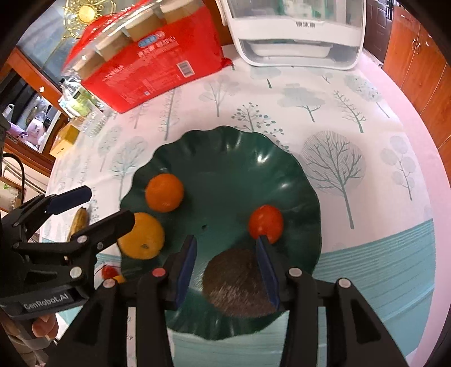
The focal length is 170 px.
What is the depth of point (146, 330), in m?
0.041
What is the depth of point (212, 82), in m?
0.281
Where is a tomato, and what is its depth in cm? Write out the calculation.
Pixel: (267, 219)
Edge pixels: (249, 218), (283, 228)
Size in the image = sqrt((283 - 249)^2 + (228 - 218)^2) = 35 px
True size ≈ 3.2 cm
Distance from the camera = focal length * true size / size in the image = 170 * 3.2 / 35 = 15.5 cm
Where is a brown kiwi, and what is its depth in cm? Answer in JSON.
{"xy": [234, 287], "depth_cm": 11.5}
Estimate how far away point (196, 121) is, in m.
0.253
